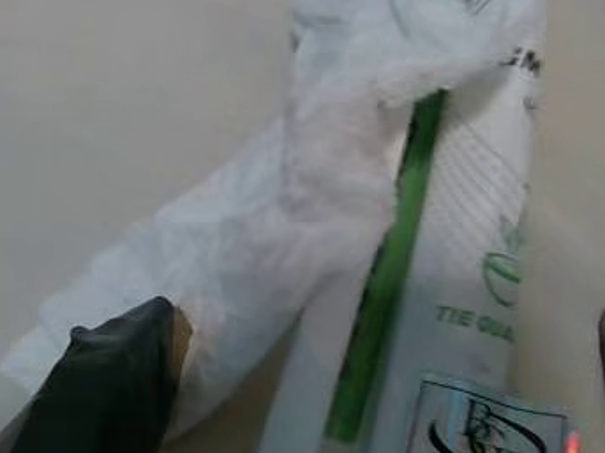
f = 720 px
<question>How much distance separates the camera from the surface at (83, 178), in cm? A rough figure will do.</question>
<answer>12 cm.</answer>
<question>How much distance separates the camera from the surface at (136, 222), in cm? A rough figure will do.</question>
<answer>11 cm.</answer>
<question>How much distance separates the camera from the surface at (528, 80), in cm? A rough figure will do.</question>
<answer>11 cm.</answer>
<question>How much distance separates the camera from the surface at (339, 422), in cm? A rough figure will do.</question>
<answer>9 cm.</answer>
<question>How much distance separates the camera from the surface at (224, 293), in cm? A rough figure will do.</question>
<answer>10 cm.</answer>
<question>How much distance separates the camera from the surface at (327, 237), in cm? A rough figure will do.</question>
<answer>10 cm.</answer>
